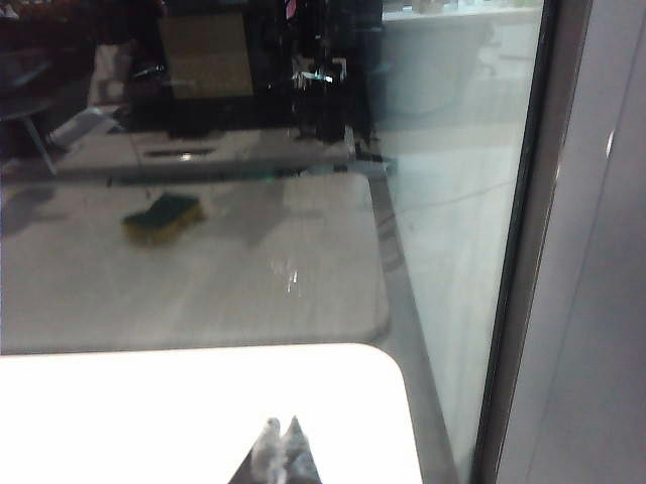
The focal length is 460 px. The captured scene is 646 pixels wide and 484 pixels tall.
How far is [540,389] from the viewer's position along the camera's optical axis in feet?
1.46

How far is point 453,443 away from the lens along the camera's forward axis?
0.59 metres

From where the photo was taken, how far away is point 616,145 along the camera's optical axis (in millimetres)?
319

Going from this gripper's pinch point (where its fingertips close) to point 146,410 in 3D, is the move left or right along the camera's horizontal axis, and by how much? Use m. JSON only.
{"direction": "left", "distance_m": 0.151}

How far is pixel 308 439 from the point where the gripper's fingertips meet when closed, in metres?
0.30

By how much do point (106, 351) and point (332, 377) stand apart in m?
0.24

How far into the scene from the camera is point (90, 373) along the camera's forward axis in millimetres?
450

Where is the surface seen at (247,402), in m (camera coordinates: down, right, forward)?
(0.144, -0.072, 0.409)

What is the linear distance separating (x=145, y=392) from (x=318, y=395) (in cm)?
16.0

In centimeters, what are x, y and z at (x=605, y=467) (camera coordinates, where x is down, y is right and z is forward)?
(25.1, 30.5, 50.6)

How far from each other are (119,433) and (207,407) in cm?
7.3

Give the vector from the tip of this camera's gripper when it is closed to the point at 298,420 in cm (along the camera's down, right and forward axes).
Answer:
(11.6, -1.7, 29.5)

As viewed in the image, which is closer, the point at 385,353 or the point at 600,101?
the point at 600,101

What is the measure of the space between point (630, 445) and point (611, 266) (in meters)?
0.25

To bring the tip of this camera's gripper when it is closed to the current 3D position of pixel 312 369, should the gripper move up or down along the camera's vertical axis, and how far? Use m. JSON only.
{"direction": "down", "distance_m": 0.087}

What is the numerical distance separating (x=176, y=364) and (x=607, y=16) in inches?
17.63

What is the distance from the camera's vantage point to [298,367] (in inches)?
17.50

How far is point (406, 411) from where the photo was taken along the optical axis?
394 millimetres

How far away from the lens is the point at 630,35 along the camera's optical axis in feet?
0.93

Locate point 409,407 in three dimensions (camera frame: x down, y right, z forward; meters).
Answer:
(0.146, 0.070, 0.403)

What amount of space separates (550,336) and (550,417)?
0.11 m

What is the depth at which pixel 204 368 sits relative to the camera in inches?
17.65

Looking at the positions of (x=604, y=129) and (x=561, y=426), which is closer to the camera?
(x=604, y=129)

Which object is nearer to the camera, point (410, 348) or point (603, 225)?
point (603, 225)

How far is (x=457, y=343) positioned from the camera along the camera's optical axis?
1.726 ft
